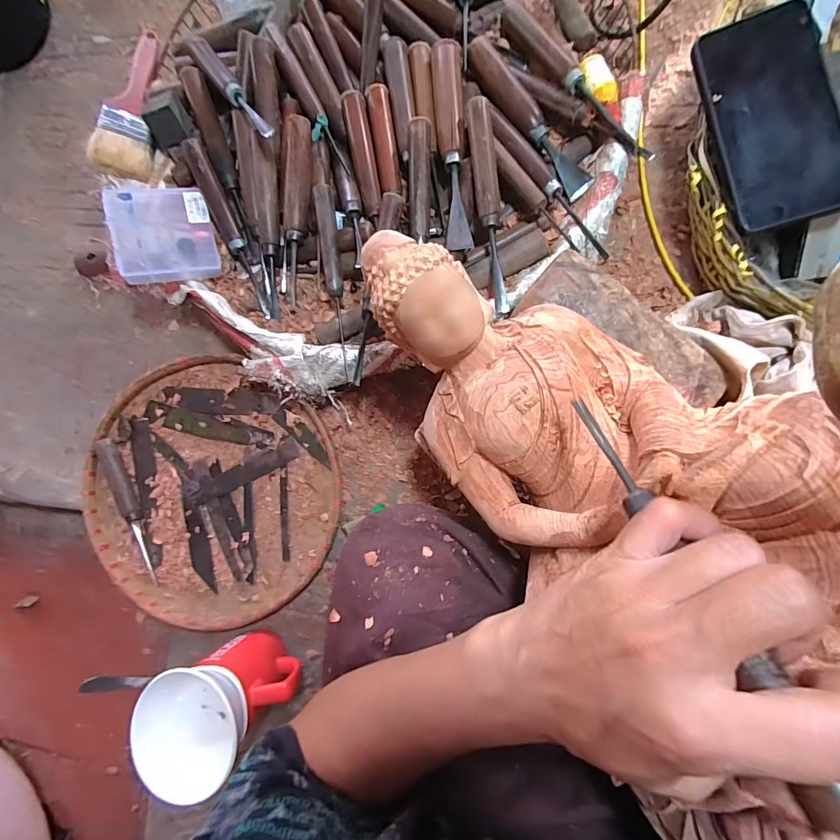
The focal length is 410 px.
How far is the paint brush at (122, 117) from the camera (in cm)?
40.7
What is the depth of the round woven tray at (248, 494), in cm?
46.1
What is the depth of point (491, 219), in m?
0.340
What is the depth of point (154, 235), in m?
0.388
